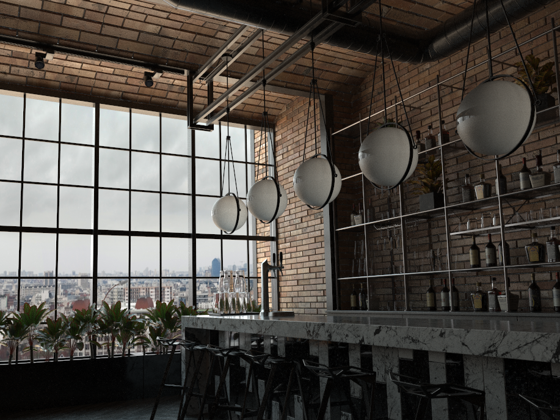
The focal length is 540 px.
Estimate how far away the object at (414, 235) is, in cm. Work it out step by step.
Endpoints: (415, 222), (415, 246)
True span ≈ 24.8 cm
Apparent span = 246 - 222 = 24 px
Depth = focal length · true span / apparent span = 540 · 24.8 / 24 = 558.0 cm
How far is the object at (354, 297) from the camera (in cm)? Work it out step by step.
Endpoints: (354, 285), (354, 310)
True span ≈ 28.6 cm
Apparent span = 310 - 285 = 25 px
Depth = focal length · true span / apparent span = 540 · 28.6 / 25 = 617.8 cm
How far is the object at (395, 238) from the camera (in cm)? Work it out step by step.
Endpoints: (393, 225), (394, 248)
True span ≈ 24.0 cm
Apparent span = √((394 - 393)² + (248 - 225)²) = 23 px
Depth = focal length · true span / apparent span = 540 · 24.0 / 23 = 563.5 cm
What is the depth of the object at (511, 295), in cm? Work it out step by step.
Endpoints: (508, 277), (507, 310)
True span ≈ 27.2 cm
Apparent span = √((508 - 507)² + (310 - 277)²) = 33 px
Depth = focal length · true span / apparent span = 540 · 27.2 / 33 = 445.1 cm
